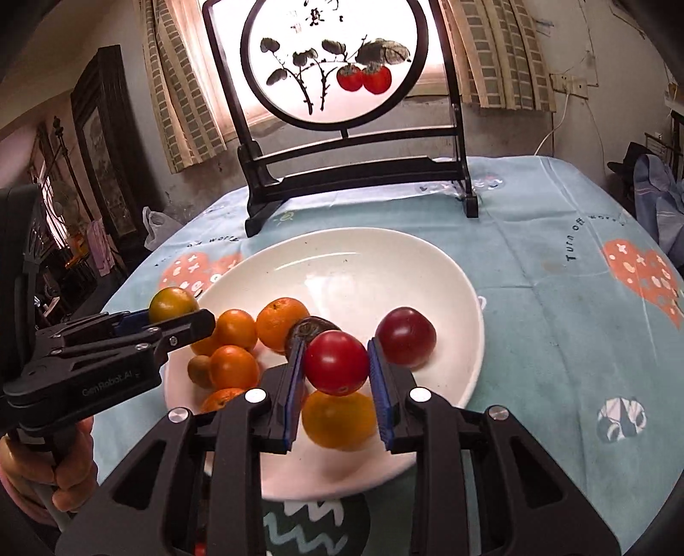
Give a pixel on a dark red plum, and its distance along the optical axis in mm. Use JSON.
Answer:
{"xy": [406, 337], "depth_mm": 151}

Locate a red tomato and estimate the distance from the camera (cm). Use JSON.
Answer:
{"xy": [337, 362], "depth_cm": 10.6}

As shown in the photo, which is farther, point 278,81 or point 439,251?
point 278,81

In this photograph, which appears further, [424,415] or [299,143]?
[299,143]

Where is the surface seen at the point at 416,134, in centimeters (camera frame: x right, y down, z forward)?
(11.0, -20.7, 32.3)

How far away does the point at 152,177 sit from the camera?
121.9cm

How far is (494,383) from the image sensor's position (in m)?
0.145

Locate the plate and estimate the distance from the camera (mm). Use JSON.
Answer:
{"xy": [384, 257], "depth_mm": 255}

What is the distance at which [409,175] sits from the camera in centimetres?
36.8

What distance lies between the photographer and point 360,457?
0.123 metres

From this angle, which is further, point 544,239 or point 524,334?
point 544,239

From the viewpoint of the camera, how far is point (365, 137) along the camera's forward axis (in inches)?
13.65

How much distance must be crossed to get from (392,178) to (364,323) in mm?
260

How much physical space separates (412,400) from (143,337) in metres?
0.120

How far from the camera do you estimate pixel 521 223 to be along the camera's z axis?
10.29 inches

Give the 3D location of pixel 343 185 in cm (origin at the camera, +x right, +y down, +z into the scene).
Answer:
(0.7, -15.1, 40.5)

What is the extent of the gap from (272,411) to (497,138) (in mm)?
1080

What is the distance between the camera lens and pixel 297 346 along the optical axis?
11.4 centimetres

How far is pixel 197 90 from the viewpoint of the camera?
78.4 cm

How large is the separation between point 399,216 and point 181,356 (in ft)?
1.020
